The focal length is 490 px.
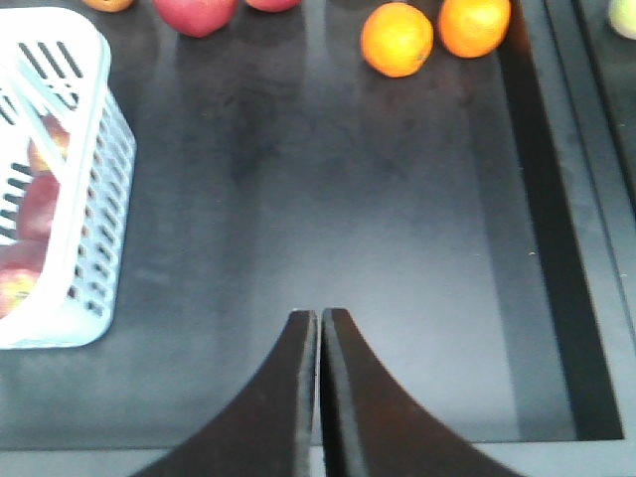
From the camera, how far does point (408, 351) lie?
0.44 metres

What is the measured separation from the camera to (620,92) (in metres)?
0.52

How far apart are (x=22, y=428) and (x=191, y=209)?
23.6 centimetres

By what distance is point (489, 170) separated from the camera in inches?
19.96

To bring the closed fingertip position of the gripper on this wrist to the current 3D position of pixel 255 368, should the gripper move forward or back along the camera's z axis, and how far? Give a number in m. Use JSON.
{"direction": "forward", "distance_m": 0.314}

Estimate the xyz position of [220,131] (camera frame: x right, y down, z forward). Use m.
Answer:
(-0.104, -0.100, 0.532)

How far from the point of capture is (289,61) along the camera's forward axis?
569 millimetres

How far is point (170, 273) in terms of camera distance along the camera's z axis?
0.47 metres

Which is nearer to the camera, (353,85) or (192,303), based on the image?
(192,303)

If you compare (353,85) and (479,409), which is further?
(353,85)

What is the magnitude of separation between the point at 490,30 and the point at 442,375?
34.8 cm

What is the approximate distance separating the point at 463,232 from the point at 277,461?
446mm

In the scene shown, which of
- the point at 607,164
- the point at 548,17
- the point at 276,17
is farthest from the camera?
the point at 276,17

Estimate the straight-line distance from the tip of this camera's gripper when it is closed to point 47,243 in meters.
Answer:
0.33

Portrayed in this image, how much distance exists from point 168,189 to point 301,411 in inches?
18.10

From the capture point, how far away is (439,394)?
42.3cm

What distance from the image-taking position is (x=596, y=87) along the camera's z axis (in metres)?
0.47

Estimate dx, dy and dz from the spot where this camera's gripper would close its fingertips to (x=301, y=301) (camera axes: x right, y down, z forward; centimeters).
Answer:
(-1.4, 4.2, 33.7)

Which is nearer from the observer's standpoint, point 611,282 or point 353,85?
point 611,282

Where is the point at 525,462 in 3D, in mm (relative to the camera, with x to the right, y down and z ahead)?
(144, 165, 344)

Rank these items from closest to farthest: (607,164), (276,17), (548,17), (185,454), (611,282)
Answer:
(185,454), (611,282), (607,164), (548,17), (276,17)

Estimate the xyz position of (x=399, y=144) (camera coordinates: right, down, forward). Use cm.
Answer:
(8.8, -8.4, 52.2)

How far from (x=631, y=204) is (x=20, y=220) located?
0.52 metres

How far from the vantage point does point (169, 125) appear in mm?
537

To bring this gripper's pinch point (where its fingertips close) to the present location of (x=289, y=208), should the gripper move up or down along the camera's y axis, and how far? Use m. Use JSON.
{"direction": "up", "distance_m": 0.046}

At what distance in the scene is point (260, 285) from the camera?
0.46 metres

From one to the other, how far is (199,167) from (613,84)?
1.452 feet
